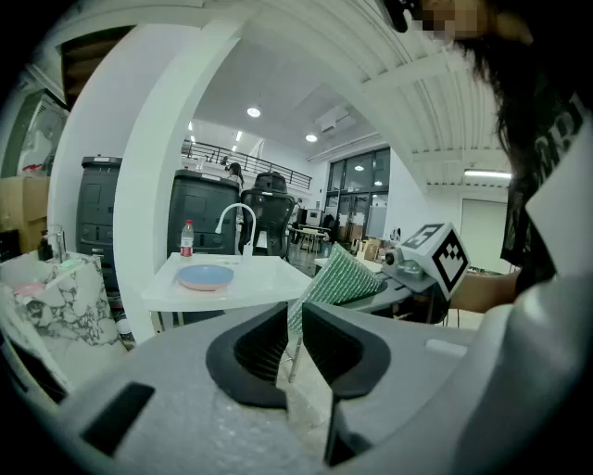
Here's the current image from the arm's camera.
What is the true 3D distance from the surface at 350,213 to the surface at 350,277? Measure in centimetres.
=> 640.5 centimetres
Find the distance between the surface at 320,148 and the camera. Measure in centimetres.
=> 665.0 centimetres
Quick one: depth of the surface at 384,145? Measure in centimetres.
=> 445.2 centimetres
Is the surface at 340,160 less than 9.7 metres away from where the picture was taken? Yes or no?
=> Yes
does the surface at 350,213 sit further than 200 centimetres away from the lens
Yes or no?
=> Yes
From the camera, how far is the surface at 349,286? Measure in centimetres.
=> 15.7 centimetres
